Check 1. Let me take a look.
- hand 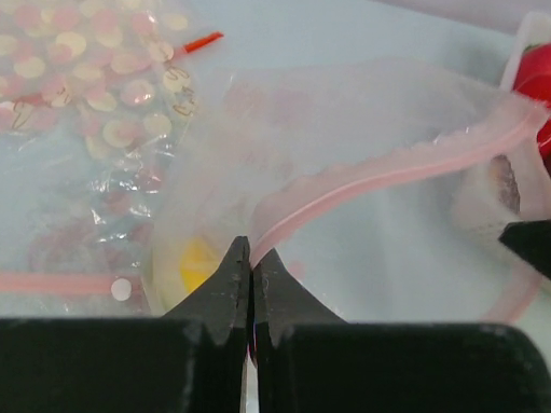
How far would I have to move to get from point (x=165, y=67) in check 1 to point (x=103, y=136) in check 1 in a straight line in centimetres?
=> Around 10.9 centimeters, point to point.
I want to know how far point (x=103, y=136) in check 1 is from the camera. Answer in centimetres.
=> Approximately 40.1 centimeters.
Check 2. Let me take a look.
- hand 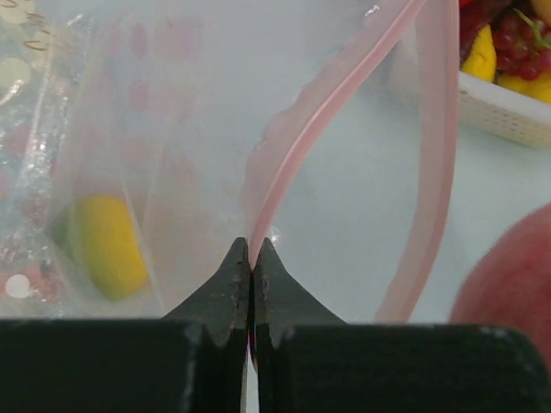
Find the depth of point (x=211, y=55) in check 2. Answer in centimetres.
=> I'd estimate 38.7 centimeters.
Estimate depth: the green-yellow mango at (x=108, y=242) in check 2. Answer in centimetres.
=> I'd say 32.1 centimeters.
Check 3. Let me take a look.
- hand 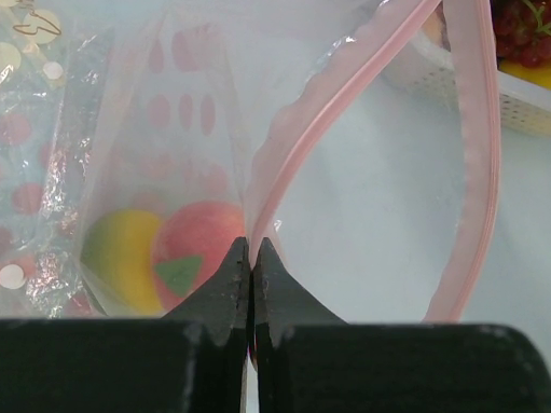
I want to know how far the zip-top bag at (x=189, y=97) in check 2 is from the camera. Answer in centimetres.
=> I'd say 37.3 centimeters.
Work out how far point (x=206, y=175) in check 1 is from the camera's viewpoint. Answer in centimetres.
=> 42.1 centimeters from the camera.
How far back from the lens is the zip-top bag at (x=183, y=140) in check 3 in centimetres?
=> Close to 35.8 centimeters.
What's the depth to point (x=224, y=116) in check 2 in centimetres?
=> It's about 37.8 centimeters away.
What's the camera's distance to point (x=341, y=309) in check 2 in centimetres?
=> About 36.3 centimeters from the camera.
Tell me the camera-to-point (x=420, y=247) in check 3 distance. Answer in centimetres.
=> It's 38.9 centimeters away.
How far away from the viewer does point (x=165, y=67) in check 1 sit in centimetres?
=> Maybe 45.2 centimeters.
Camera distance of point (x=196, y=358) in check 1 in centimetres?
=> 3.7 centimeters, roughly.
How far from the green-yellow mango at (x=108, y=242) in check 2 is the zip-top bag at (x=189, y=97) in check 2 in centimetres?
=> Around 14.5 centimeters.
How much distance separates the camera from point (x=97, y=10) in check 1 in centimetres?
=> The depth is 44.8 centimeters.
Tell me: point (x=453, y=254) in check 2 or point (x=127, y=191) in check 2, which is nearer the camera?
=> The nearer one is point (x=127, y=191) in check 2.
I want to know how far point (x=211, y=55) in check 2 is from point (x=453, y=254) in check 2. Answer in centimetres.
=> Approximately 29.0 centimeters.
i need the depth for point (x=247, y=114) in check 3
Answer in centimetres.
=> Approximately 37.6 centimeters.
